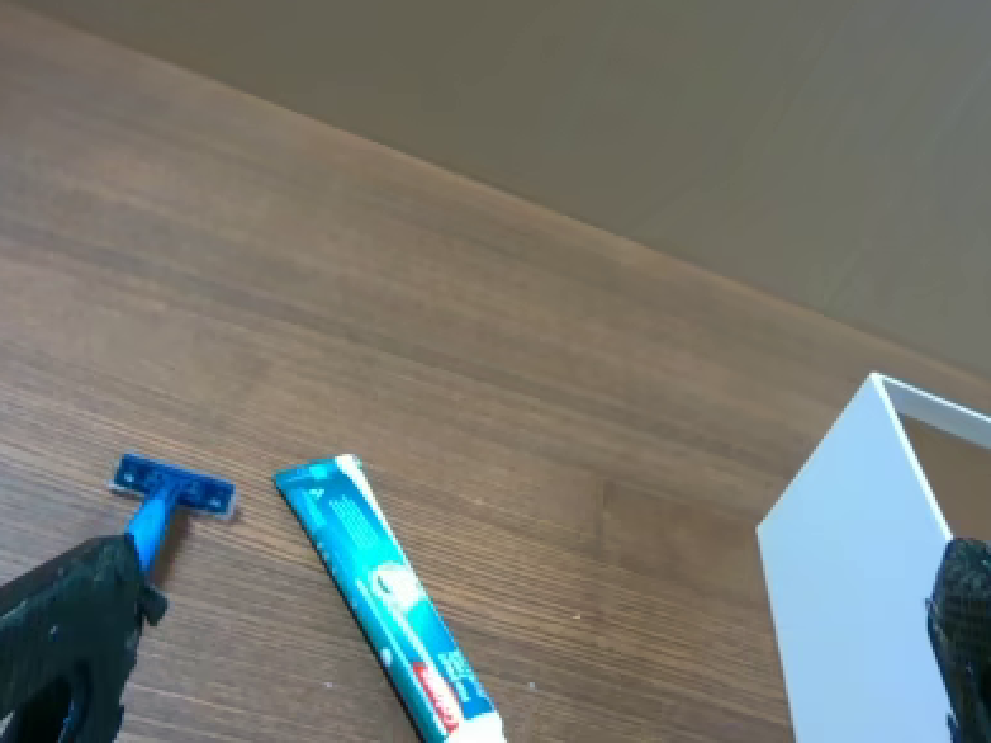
Camera's-eye view: which sideways move, left or right, would risk hitting the teal laminate toothpaste tube?
left
If the camera were rotated 180 degrees about its viewing axis, would the teal laminate toothpaste tube appear to the left of the gripper?
no
